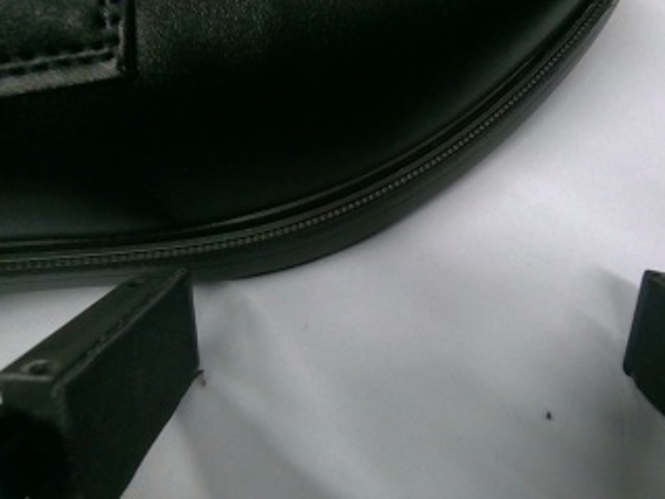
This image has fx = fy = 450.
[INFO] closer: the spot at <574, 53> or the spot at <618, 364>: The spot at <618, 364>
